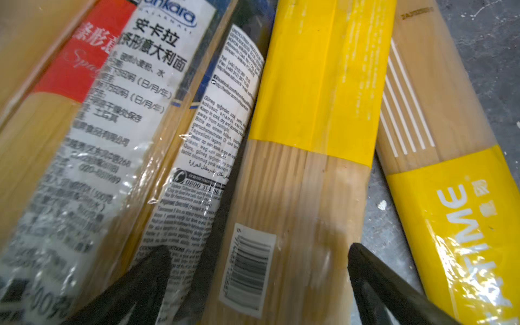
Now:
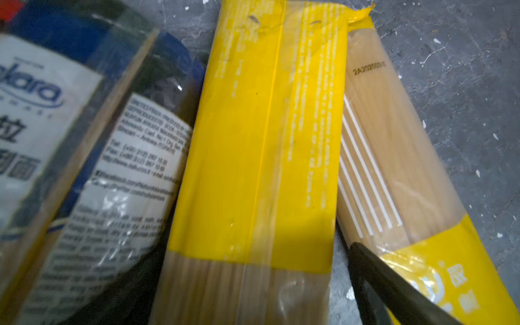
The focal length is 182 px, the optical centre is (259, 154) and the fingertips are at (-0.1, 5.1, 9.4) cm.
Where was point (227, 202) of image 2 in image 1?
[295, 109]
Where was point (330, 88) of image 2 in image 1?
[380, 27]
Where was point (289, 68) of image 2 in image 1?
[346, 9]
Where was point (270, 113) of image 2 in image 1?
[329, 46]
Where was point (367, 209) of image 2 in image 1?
[403, 133]
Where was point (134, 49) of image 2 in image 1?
out of view
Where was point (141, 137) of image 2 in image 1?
[237, 57]
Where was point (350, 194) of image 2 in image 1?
[389, 121]
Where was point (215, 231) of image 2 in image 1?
[286, 128]
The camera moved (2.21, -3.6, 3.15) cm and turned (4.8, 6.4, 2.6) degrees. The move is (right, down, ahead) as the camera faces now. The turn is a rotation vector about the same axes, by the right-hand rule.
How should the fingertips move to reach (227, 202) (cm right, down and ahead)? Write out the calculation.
In image 1: (295, 109)
Lens distortion: small, but non-square pixels can throw off triangulation
Depth ≈ 7.9 cm
Right of the camera = (x - centre x) × depth / focal length = (227 - 259) × 7.9 / 182 = -1.4 cm
Down from the camera = (y - centre y) × depth / focal length = (202 - 154) × 7.9 / 182 = 2.1 cm
Offset = (right, down, depth) - fingertips = (-1.4, 2.1, 7.9) - (-0.1, 5.1, 9.4) = (-1.3, -3.0, -1.5) cm
Is that point where the fingertips would close? no
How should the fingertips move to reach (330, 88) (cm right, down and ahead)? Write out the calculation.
In image 1: (380, 27)
Lens distortion: small, but non-square pixels can throw off triangulation
Depth ≈ 9.9 cm
Right of the camera ≈ 3.8 cm
Down from the camera ≈ -3.3 cm
Offset = (right, down, depth) - fingertips = (3.8, -3.3, 9.9) - (-0.1, 5.1, 9.4) = (3.9, -8.4, 0.5) cm
Is that point where the fingertips would close? no
